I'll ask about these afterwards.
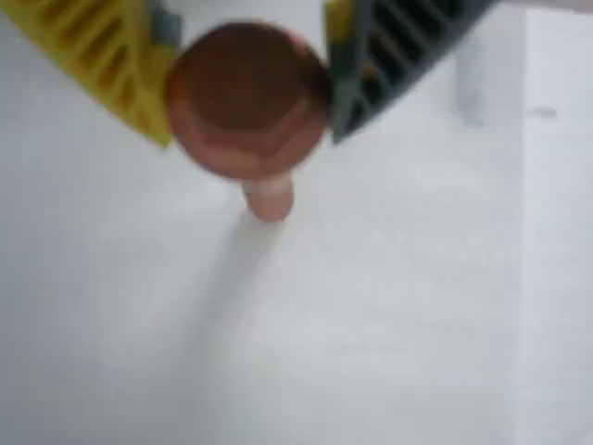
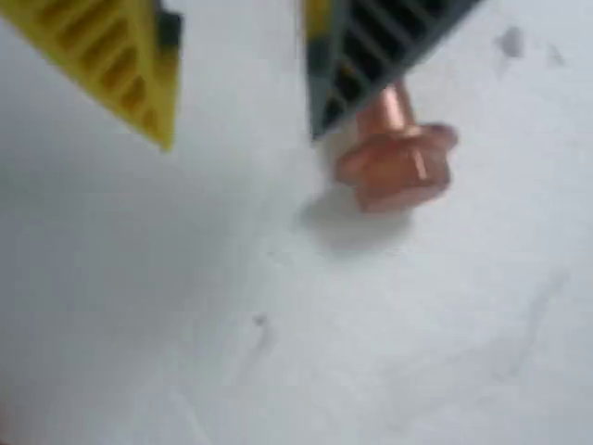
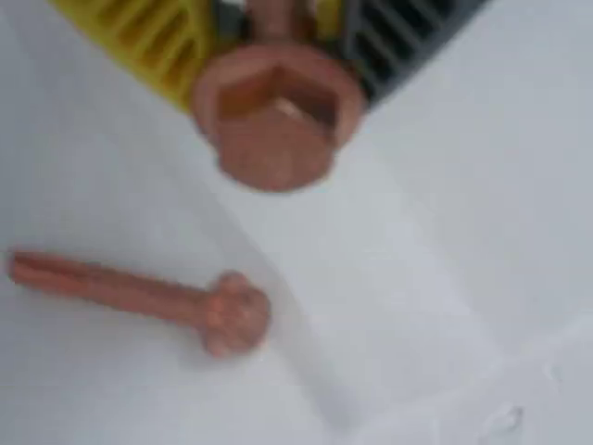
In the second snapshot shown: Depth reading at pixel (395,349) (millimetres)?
161

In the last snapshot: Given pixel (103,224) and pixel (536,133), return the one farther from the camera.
pixel (536,133)

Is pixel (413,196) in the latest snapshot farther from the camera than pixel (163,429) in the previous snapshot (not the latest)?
Yes.

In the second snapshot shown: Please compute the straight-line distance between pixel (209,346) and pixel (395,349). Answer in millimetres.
71

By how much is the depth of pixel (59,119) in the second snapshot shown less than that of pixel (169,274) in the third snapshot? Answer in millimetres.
56

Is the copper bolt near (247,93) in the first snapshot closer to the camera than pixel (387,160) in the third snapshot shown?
Yes.

